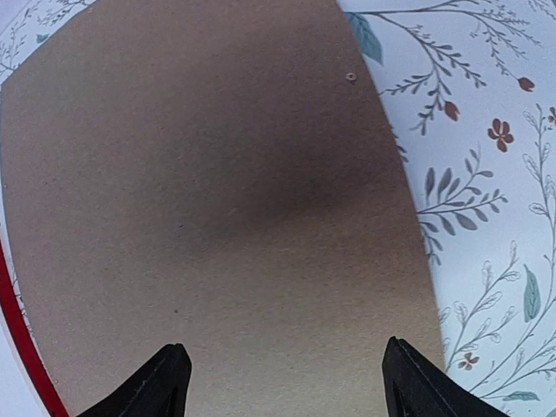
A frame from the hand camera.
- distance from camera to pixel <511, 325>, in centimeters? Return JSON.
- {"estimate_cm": 12}
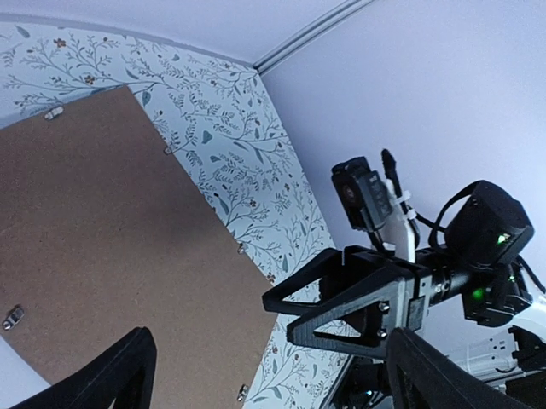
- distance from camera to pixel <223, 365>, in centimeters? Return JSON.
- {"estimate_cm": 31}
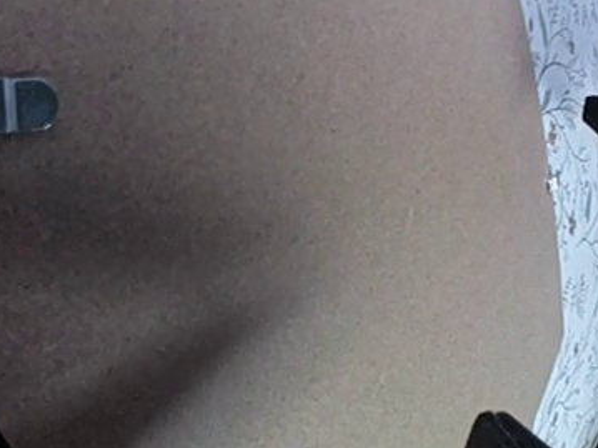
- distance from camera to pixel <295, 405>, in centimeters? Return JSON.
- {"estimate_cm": 15}
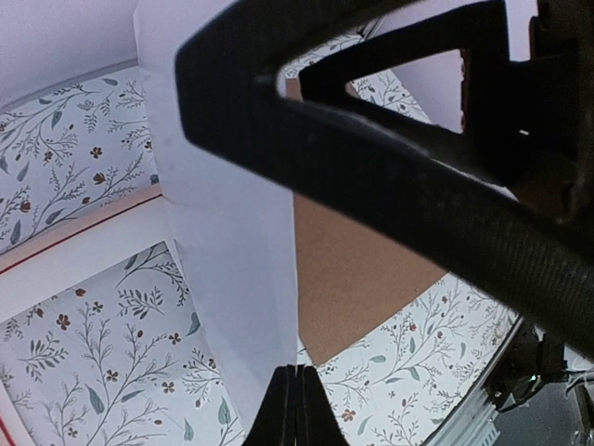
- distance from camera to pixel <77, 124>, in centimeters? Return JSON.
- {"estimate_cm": 35}
